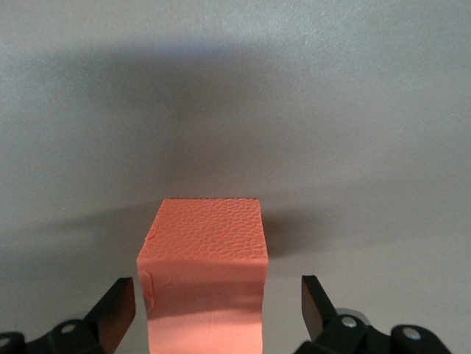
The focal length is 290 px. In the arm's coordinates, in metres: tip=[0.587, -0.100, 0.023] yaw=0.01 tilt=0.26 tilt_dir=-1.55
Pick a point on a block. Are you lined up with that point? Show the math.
Block: pixel (203, 258)
Spot straight below the gripper: (218, 282)
Offset right in the image ≈ -0.005 m
Offset up in the image ≈ 0.033 m
Image right, in the arm's axes = (cos(yaw), sin(yaw)) = (cos(0.01), sin(0.01)) = (1.000, 0.010)
Image up, in the arm's axes = (-sin(yaw), cos(yaw)) = (-0.010, 1.000)
Move = offset right × image right + offset up × image up = -0.005 × (1.000, 0.010) + 0.033 × (-0.010, 1.000) = (-0.005, 0.033) m
New position = tip + move = (0.587, -0.100) + (-0.005, 0.033) = (0.582, -0.067) m
Length of the move = √((-0.005)² + 0.033²) = 0.033 m
Lined up (within 0.02 m)? 0.033 ≥ 0.02, so no
